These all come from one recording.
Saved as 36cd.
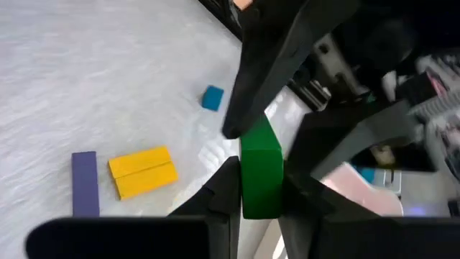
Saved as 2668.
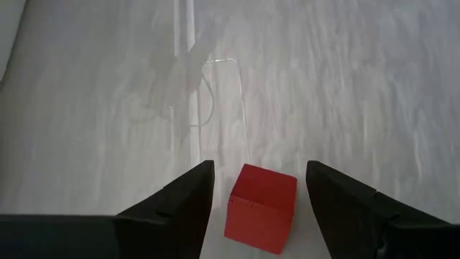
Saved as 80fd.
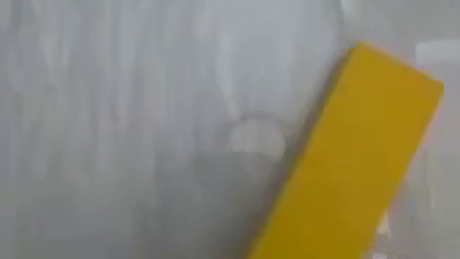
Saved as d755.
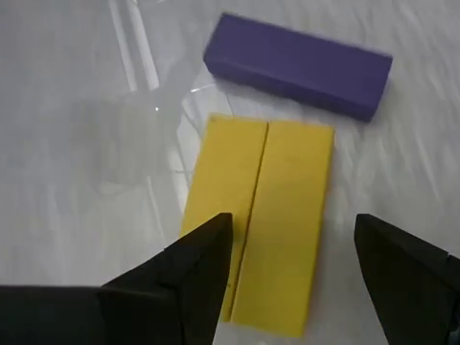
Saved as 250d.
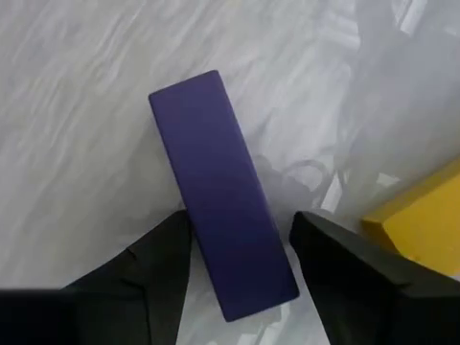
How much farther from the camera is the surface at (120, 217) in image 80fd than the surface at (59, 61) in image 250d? 1.9 inches
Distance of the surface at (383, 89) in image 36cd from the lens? 5.2 inches
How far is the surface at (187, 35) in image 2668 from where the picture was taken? 6.5 inches
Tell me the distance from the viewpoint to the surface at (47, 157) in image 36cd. 10.3 inches
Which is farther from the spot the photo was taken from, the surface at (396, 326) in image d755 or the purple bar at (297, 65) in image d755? the purple bar at (297, 65) in image d755
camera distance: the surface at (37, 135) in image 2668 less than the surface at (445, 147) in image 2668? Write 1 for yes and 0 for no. 0
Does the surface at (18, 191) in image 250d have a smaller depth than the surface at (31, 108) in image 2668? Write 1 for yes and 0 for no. 1
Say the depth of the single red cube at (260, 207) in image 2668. 4.1 inches
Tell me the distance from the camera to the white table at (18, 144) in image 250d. 3.8 inches
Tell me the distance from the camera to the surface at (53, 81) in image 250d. 3.9 inches
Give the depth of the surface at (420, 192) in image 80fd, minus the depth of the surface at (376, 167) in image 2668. 1.0 inches
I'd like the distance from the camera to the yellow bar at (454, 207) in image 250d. 3.5 inches
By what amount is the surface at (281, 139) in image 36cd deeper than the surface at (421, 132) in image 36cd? 13.1 inches
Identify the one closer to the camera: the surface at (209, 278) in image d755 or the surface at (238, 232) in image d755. the surface at (209, 278) in image d755
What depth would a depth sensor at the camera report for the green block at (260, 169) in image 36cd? 3.1 inches
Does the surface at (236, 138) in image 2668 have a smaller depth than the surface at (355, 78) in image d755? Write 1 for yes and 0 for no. 0
